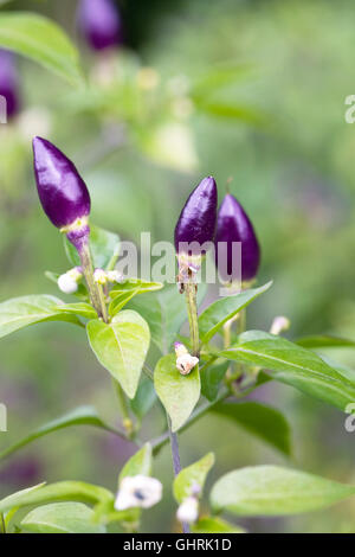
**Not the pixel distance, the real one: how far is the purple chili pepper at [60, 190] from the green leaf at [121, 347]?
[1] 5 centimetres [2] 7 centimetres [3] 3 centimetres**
[1] 5 centimetres

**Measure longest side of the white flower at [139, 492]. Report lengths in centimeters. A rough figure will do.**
1 centimetre

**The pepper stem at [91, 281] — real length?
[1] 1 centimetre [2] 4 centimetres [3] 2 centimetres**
[3] 2 centimetres

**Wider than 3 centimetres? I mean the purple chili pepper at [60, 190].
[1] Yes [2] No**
[2] No

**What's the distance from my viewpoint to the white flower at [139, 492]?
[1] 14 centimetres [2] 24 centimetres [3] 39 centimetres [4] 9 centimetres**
[2] 24 centimetres

